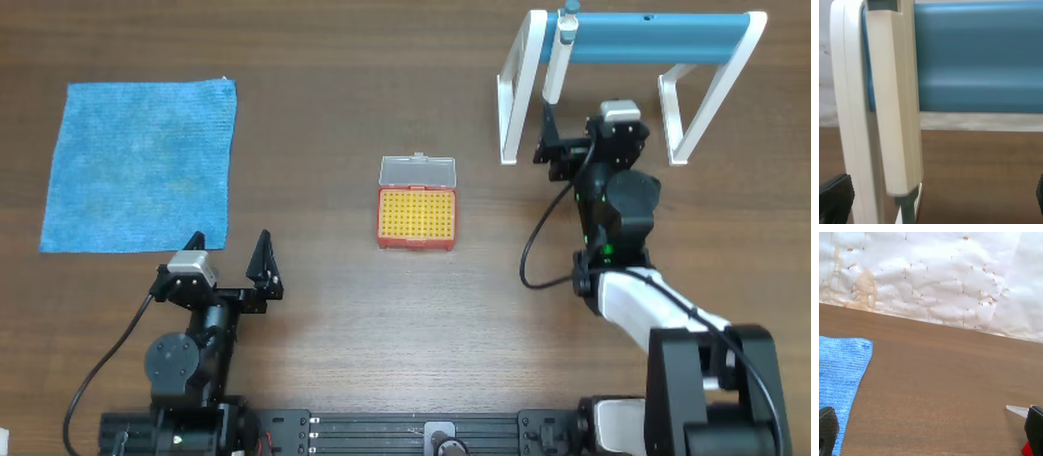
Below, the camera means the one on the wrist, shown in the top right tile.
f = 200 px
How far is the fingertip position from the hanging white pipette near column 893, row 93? roughly 57 mm
